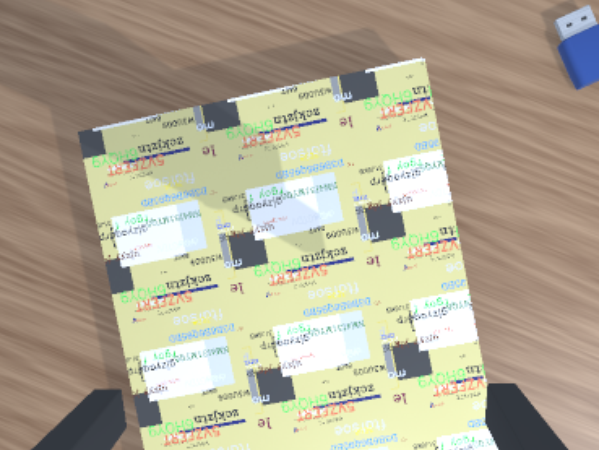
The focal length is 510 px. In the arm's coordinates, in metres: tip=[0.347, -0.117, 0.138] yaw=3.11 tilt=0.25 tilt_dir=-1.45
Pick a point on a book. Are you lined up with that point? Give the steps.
Book: at (301, 345)
Spot straight below the gripper: (323, 353)
Error right in the image ~ -0.008 m
Error up in the image ~ 0.004 m
Image right, in the arm's axes = (cos(yaw), sin(yaw)) = (cos(3.11), sin(3.11)) = (-1.000, 0.032)
Image up, in the arm's axes = (-sin(yaw), cos(yaw)) = (-0.032, -1.000)
Move = error right * image right + error up * image up = -0.008 * (-1.000, 0.032) + 0.004 * (-0.032, -1.000) = (0.008, -0.004) m
New position = tip + move = (0.347, -0.117) + (0.008, -0.004) = (0.355, -0.121) m
Distance to move = sqrt(0.008**2 + (-0.004)**2) = 0.009 m
Lined up (within 0.02 m)? 0.009 < 0.02, so yes
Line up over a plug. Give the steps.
Plug: at (585, 47)
Spot straight below the gripper: (323, 353)
Error right in the image ~ 0.103 m
Error up in the image ~ 0.117 m
Image right, in the arm's axes = (cos(yaw), sin(yaw)) = (cos(3.11), sin(3.11)) = (-1.000, 0.032)
Image up, in the arm's axes = (-sin(yaw), cos(yaw)) = (-0.032, -1.000)
Move = error right * image right + error up * image up = 0.103 * (-1.000, 0.032) + 0.117 * (-0.032, -1.000) = (-0.107, -0.114) m
New position = tip + move = (0.347, -0.117) + (-0.107, -0.114) = (0.240, -0.231) m
Distance to move = sqrt((-0.107)**2 + (-0.114)**2) = 0.156 m
Lined up before moving (within 0.02 m)? 0.156 >= 0.02, so no
